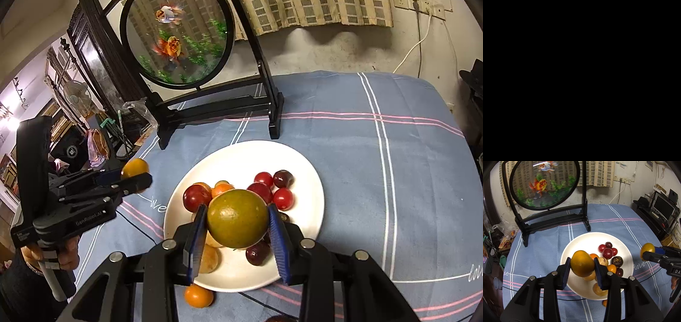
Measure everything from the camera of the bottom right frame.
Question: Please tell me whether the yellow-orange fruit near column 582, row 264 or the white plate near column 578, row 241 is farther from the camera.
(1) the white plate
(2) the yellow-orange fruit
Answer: 1

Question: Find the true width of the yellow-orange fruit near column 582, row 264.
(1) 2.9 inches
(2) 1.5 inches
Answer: 2

